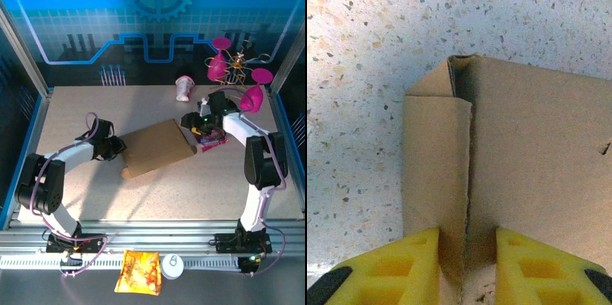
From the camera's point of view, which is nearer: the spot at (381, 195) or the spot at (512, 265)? the spot at (512, 265)
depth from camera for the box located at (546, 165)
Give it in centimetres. 11.5 cm
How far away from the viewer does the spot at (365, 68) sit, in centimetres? 10.6 cm
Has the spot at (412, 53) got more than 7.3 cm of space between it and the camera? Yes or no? yes
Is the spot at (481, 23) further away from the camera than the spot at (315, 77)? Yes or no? yes
